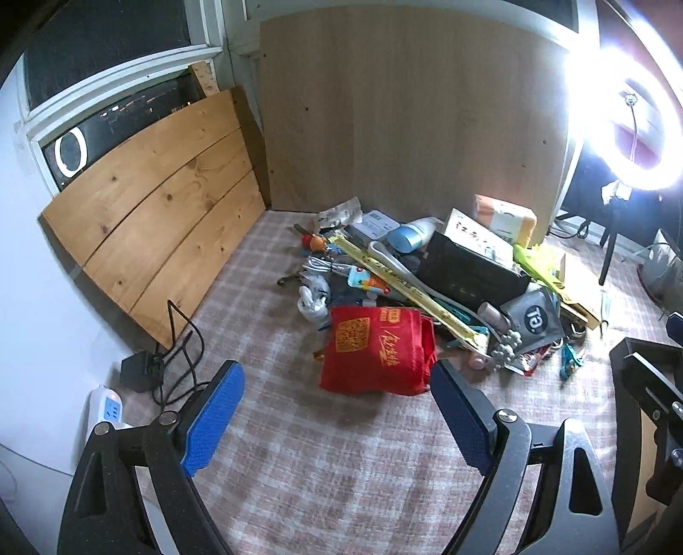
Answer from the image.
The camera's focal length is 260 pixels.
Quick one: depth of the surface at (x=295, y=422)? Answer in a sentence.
From the viewpoint of this photo, the surface at (x=295, y=422) is 0.26 meters away.

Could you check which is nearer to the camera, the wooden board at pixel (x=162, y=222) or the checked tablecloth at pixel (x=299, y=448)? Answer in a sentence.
Of the checked tablecloth at pixel (x=299, y=448) and the wooden board at pixel (x=162, y=222), the one nearer the lens is the checked tablecloth.

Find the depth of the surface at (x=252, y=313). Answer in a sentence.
The surface at (x=252, y=313) sits 0.35 meters from the camera.

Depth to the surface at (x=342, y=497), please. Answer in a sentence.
The z-distance from the camera to the surface at (x=342, y=497) is 0.20 meters.

